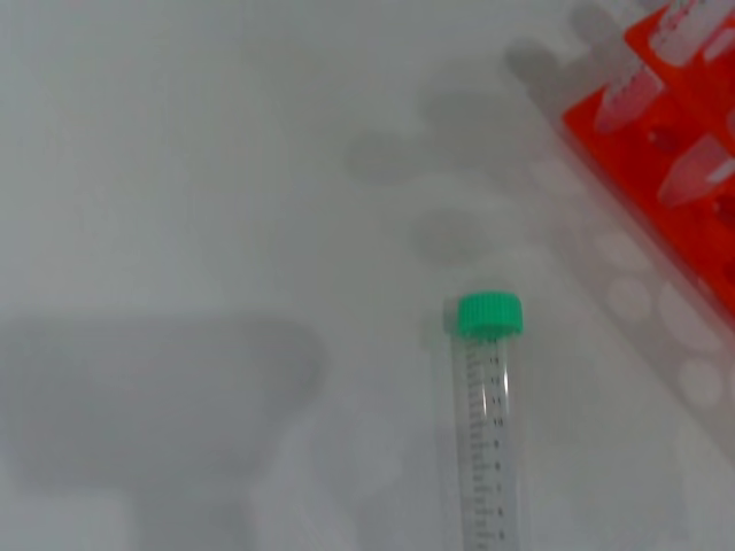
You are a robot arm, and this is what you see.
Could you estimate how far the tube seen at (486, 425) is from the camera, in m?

0.227 m.

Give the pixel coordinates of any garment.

Garment not found.

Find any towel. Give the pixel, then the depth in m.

Not in the image.

